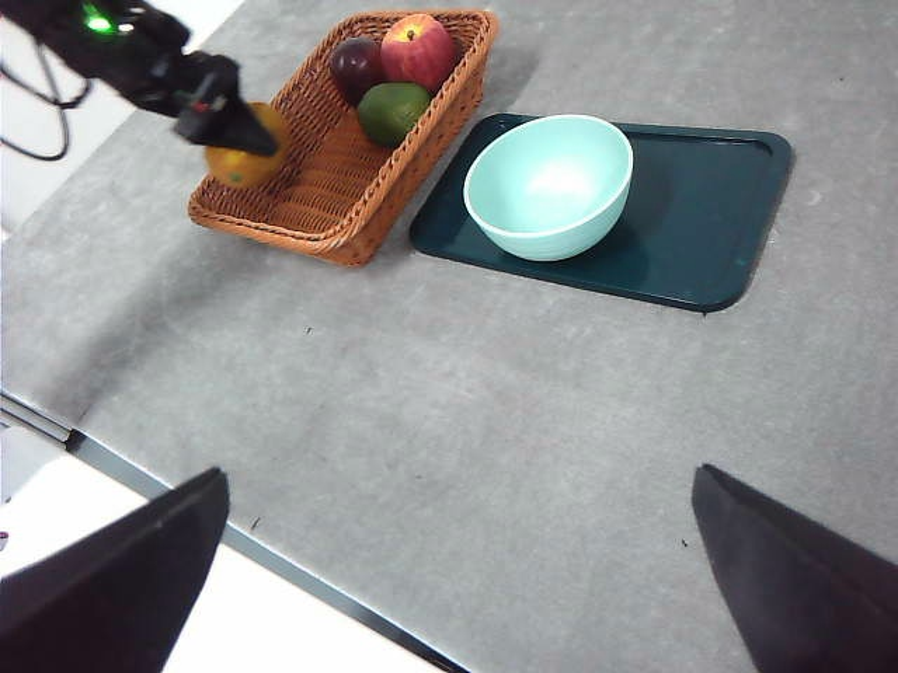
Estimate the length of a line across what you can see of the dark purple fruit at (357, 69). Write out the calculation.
Real span ≈ 4.9 cm
Edges: (336, 80), (380, 58)
Span in the image = √((380 - 336)² + (80 - 58)²) = 49 px
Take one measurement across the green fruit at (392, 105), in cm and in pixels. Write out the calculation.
Real span ≈ 5.9 cm
Edges: (369, 137), (410, 83)
Span in the image = √((410 - 369)² + (137 - 83)²) = 68 px
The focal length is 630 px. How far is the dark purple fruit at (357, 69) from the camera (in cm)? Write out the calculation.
Distance = focal length · real span / span in the image = 630 · 4.9 / 49 = 63.0 cm
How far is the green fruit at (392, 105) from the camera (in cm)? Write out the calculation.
Distance = focal length · real span / span in the image = 630 · 5.9 / 68 = 54.7 cm
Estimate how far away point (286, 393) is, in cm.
48.6
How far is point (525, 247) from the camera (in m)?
0.433
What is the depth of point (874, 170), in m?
0.435
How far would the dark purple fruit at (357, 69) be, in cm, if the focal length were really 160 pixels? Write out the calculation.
Distance = focal length · real span / span in the image = 160 · 4.9 / 49 = 16.0 cm
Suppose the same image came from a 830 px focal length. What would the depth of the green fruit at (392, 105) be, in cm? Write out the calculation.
Distance = focal length · real span / span in the image = 830 · 5.9 / 68 = 72.0 cm
